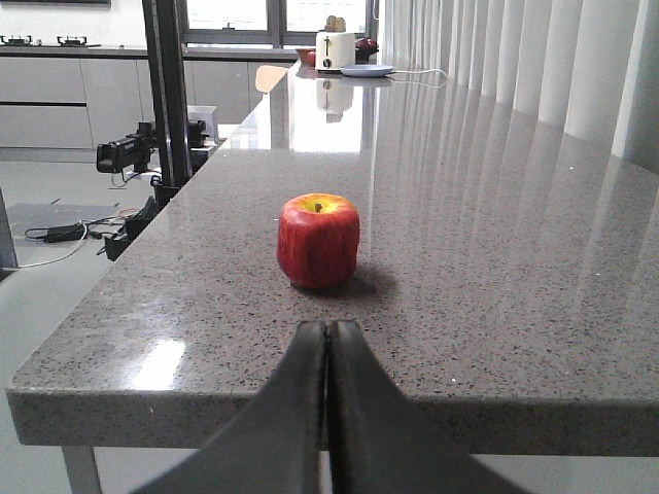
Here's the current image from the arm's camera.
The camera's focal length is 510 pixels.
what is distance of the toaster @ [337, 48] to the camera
222.9 centimeters
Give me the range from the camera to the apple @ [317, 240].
36.4 centimeters
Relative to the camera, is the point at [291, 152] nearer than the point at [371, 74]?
yep
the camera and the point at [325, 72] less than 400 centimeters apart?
yep
